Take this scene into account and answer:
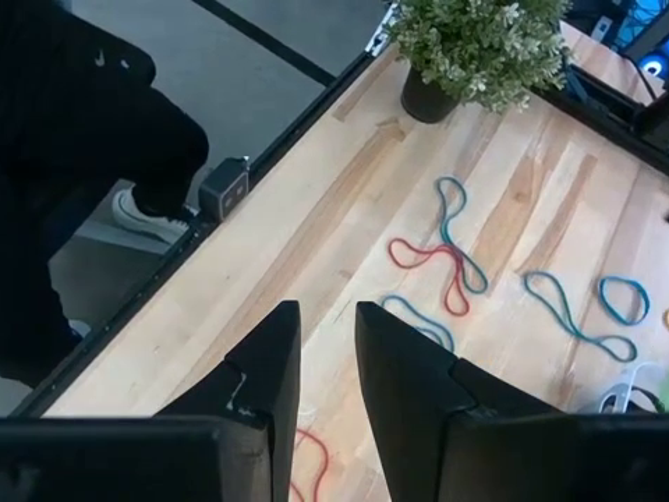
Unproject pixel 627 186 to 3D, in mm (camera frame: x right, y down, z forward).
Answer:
(383, -85, 628)

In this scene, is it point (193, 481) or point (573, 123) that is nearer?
point (193, 481)

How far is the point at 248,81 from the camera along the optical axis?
159.4 centimetres

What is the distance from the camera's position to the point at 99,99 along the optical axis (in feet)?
2.025

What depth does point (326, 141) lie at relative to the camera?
0.537m

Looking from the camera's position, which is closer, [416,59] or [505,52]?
[505,52]

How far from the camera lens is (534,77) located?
18.23 inches

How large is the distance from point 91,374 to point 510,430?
40.1 centimetres

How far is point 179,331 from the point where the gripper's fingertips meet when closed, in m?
0.332

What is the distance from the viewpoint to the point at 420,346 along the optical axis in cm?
8.3

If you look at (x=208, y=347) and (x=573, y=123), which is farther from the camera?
(x=573, y=123)

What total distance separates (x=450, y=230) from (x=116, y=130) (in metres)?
0.492

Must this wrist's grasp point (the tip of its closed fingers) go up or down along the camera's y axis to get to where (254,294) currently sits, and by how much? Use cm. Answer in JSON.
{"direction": "down", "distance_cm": 2.4}

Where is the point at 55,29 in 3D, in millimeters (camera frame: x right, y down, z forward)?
(-386, -306, 587)

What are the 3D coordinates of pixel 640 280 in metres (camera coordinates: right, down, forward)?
(0.357, 0.035, 0.563)

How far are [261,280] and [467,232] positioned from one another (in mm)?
245

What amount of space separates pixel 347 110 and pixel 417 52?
125 mm

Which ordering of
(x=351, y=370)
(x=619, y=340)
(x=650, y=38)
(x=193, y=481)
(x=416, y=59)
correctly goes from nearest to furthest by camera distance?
1. (x=193, y=481)
2. (x=351, y=370)
3. (x=416, y=59)
4. (x=619, y=340)
5. (x=650, y=38)

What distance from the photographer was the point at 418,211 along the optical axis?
527mm

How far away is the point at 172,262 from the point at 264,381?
39.1cm

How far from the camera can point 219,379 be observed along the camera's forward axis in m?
0.066

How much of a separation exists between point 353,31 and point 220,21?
53.0 cm

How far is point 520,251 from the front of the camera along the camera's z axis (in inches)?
21.21

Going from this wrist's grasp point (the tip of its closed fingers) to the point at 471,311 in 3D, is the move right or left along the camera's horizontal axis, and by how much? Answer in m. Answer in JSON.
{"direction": "right", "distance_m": 0.142}

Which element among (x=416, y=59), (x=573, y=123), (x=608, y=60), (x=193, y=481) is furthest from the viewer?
(x=608, y=60)

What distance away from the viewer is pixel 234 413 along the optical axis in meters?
0.057

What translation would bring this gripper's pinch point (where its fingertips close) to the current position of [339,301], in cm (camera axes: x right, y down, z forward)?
(0.3, 3.2, 34.7)
